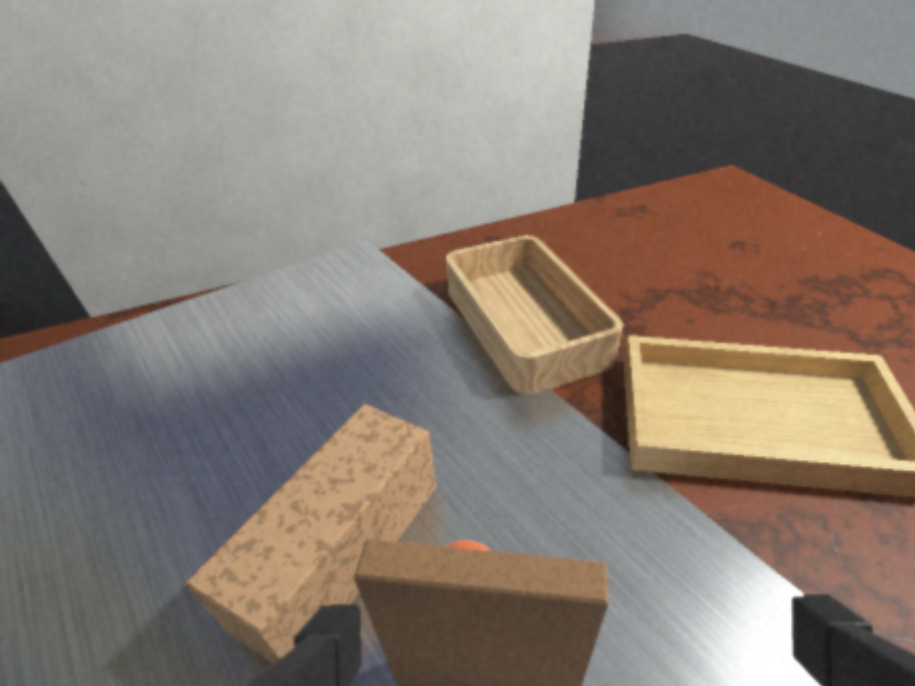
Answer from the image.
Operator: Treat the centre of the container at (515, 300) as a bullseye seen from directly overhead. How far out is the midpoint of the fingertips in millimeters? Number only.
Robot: 220
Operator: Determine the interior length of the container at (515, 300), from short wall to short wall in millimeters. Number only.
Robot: 109
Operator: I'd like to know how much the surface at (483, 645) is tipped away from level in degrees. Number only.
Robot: 90
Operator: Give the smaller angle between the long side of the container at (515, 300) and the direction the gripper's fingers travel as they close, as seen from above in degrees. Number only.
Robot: 65
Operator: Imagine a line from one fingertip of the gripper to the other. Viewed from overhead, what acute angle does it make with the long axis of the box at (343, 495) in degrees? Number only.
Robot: 63
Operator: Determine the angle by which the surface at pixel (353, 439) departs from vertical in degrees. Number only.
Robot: 90
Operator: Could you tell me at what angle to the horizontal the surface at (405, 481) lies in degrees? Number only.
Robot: 90
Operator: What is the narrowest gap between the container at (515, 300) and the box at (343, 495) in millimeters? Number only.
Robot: 74
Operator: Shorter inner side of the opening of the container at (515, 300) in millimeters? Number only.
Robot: 59
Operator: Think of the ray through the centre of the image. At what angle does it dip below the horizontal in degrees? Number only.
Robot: 39
